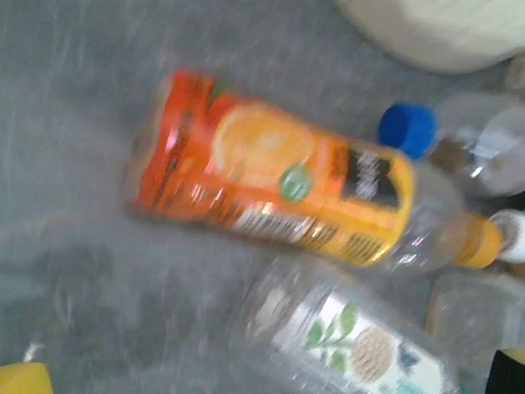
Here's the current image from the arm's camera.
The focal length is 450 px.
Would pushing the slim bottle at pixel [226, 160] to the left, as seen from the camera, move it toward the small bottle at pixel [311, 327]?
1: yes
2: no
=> 2
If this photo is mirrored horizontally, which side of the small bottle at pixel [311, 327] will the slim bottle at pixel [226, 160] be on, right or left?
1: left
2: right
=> 2
